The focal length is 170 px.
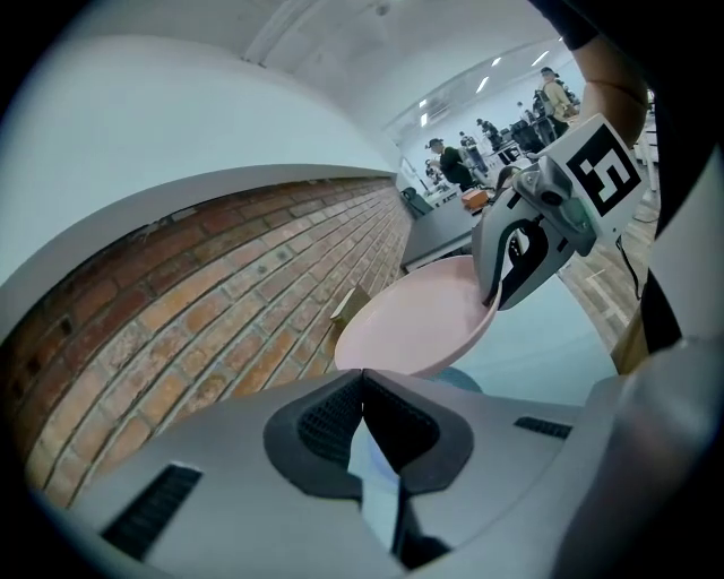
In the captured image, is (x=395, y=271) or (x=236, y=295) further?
(x=395, y=271)

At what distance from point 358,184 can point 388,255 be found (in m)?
0.62

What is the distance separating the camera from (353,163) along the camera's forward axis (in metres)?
0.90

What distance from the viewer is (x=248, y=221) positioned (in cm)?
43.6

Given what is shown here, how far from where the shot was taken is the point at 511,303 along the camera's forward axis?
14.4 cm

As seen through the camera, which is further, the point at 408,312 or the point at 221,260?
the point at 221,260

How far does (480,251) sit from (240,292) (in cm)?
46.3

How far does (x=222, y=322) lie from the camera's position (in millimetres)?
304

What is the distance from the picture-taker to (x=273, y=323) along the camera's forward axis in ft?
1.29

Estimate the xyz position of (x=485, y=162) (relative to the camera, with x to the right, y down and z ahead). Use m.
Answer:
(2.897, -2.904, 2.965)

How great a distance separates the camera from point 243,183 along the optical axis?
1.247 feet

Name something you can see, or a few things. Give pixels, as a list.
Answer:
- pink plate [419, 328]

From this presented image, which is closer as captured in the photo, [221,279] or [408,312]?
[408,312]

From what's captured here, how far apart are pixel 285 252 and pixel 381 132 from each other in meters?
2.94

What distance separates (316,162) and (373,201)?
2.552 ft

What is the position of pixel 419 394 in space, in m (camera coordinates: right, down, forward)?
(0.026, 0.051, 0.070)

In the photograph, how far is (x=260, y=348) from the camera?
0.35 meters

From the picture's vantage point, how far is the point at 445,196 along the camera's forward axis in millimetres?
2506
